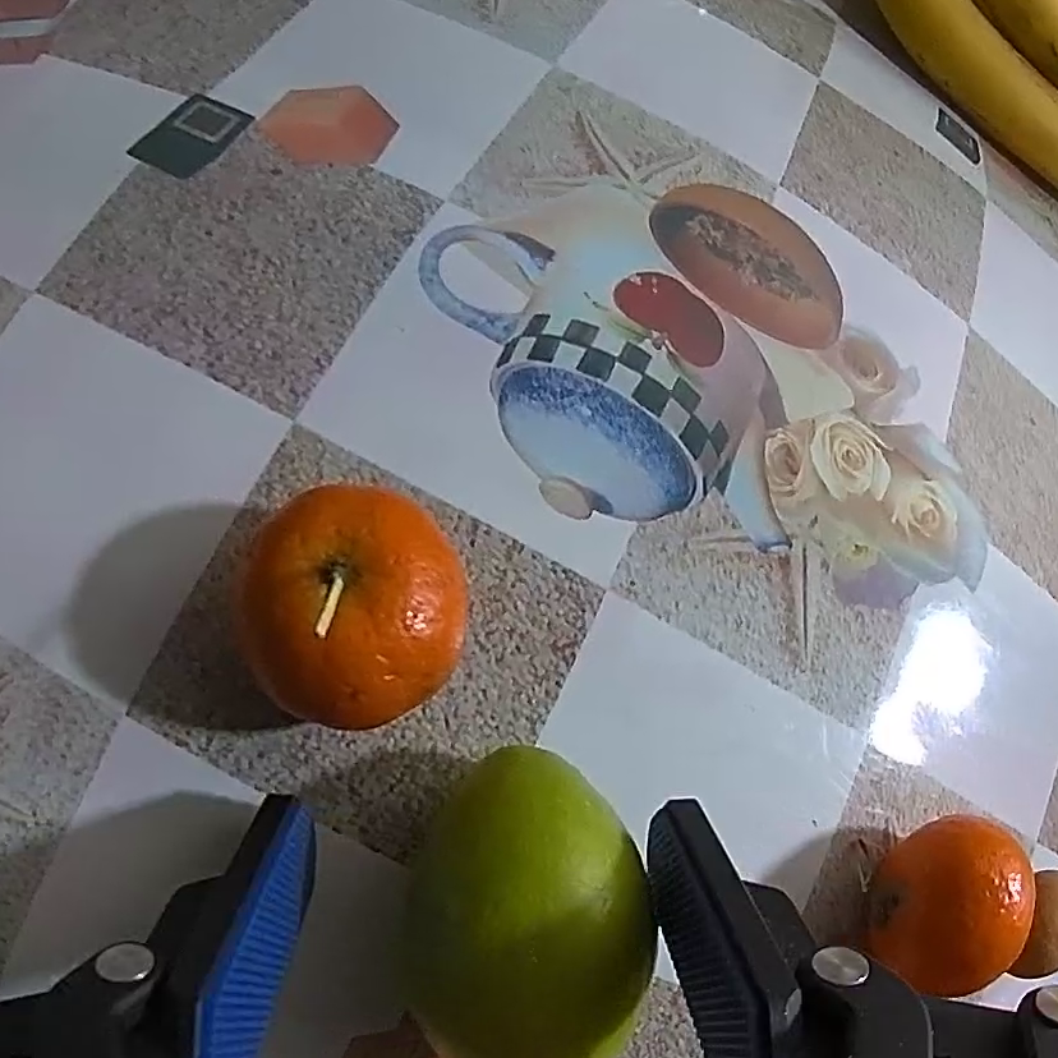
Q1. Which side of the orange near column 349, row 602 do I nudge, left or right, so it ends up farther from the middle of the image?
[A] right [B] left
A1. [A]

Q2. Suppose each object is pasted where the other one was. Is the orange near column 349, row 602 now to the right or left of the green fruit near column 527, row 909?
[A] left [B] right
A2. [B]

